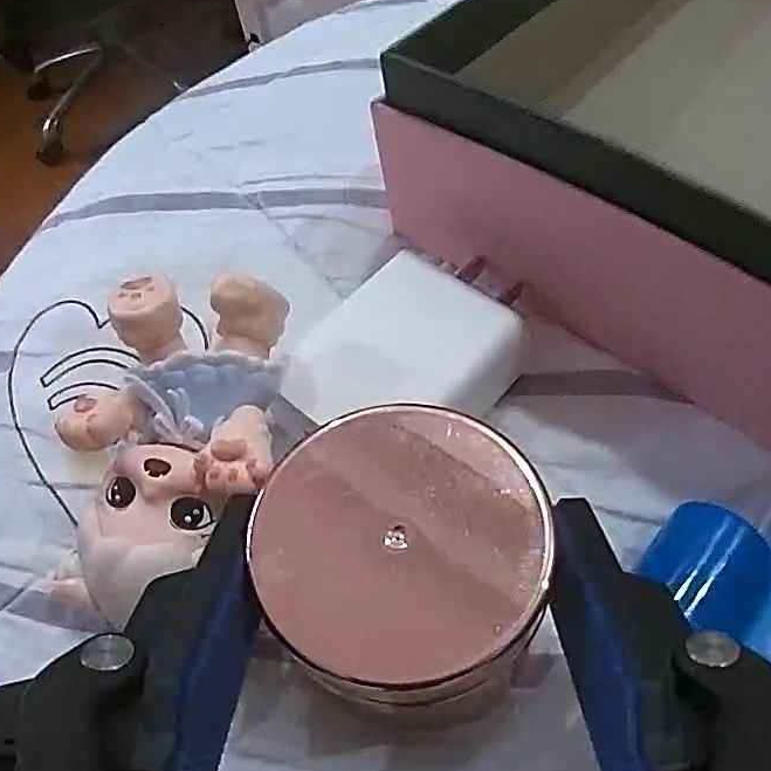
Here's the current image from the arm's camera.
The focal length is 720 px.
Set the gripper width for the shiny pink metal lid at (400, 539): how wide is it?
[A] 0.8in
[B] 1.7in
B
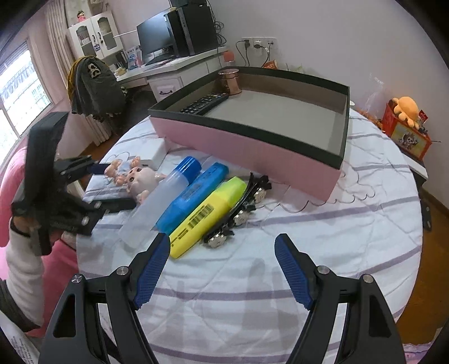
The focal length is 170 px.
Set the gripper width for the blue cap at (189, 167): how wide is it?
[A] 0.5in
[B] 1.9in
[C] 1.0in
C
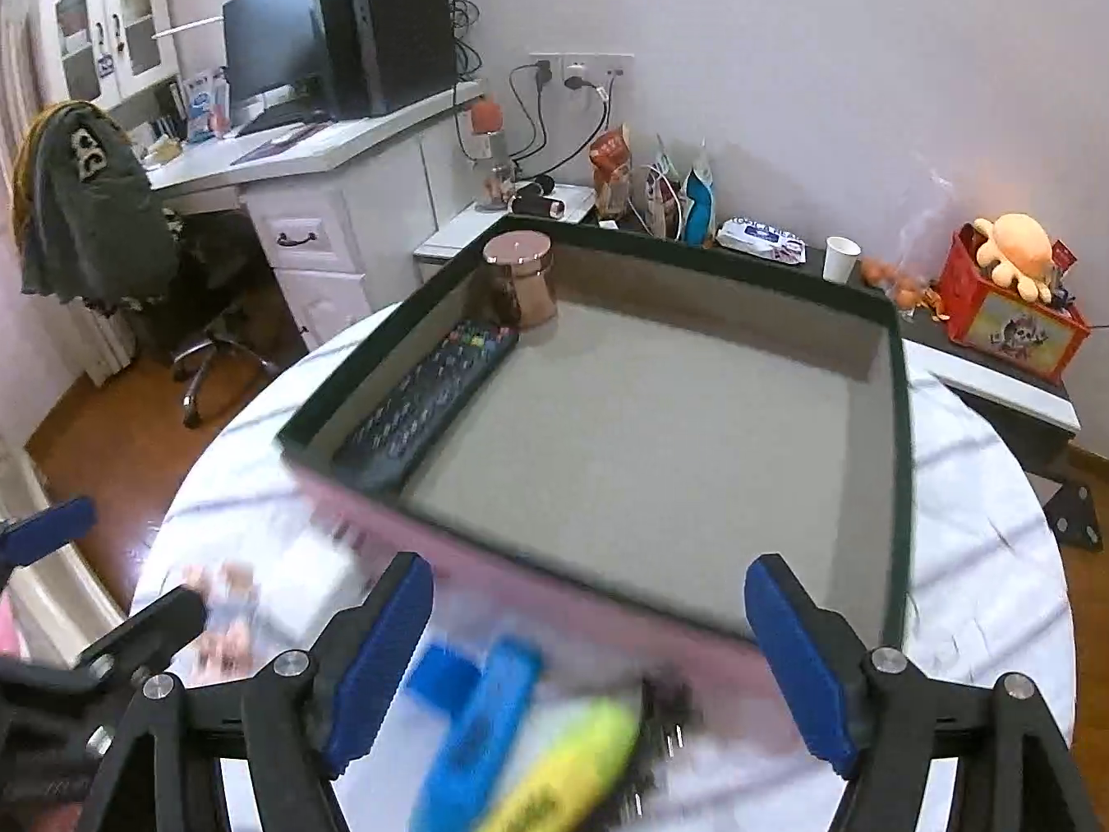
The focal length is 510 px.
Set the gripper width for the copper-lidded jar at (519, 259): how wide is it?
[A] 0.7in
[B] 1.4in
B
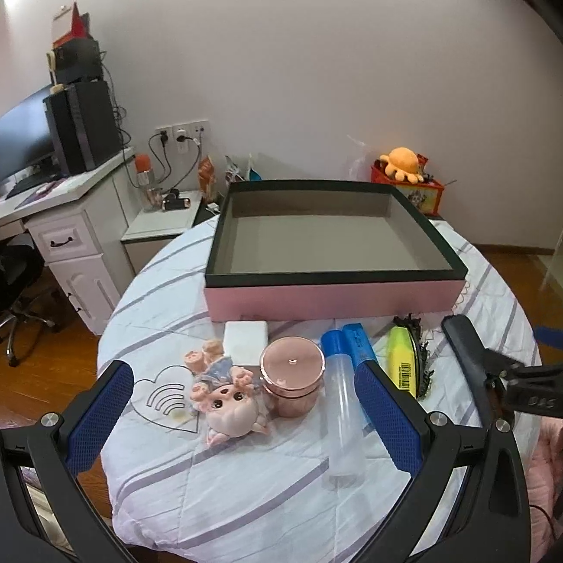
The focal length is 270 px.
Set the gripper width for the pink lid at (292, 364): how wide is it?
[A] 0.9in
[B] 1.7in
[C] 6.1in
[D] 3.2in
B
